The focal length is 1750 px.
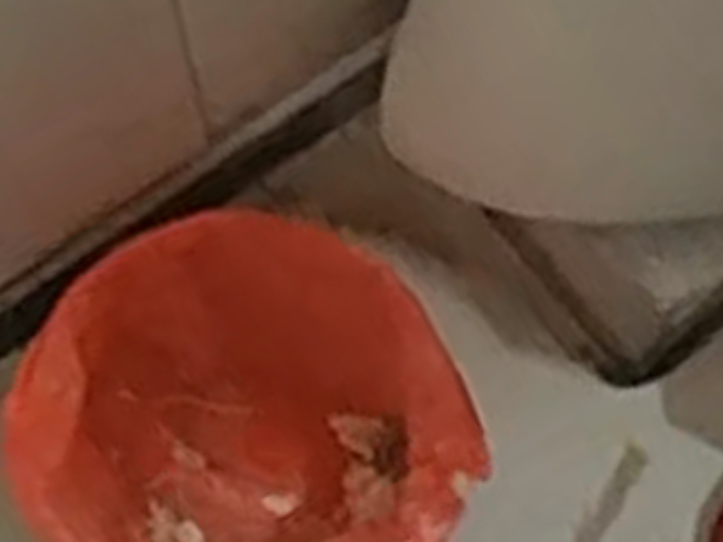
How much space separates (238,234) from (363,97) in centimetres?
18.2

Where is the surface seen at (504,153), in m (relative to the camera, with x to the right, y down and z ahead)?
(0.080, -0.066, 0.980)

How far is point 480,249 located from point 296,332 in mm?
165

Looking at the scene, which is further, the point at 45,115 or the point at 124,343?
the point at 124,343

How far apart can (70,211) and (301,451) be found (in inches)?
9.03

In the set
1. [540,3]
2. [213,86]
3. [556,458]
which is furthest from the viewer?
[556,458]

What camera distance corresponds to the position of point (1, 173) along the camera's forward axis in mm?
1026

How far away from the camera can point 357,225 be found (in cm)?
132.2

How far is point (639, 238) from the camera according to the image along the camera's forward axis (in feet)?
3.618

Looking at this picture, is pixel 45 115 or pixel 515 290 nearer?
pixel 45 115

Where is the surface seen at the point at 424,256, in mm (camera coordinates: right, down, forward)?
(45, -10, 1256)

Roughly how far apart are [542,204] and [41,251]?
0.350 metres

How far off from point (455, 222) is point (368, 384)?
5.74 inches

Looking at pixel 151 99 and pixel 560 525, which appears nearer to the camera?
pixel 151 99

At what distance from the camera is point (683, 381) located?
4.022 feet

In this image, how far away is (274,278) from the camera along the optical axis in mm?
1168

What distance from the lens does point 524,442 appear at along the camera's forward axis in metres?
1.243

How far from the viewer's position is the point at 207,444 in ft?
3.871

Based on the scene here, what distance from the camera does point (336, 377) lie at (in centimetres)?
119.7

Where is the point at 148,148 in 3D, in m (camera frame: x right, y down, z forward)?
(-0.137, -0.079, 1.130)

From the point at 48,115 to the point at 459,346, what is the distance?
1.244 ft

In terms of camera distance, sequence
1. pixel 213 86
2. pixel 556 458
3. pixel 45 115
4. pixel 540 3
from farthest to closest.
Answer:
pixel 556 458 → pixel 213 86 → pixel 45 115 → pixel 540 3

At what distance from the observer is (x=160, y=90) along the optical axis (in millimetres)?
1068
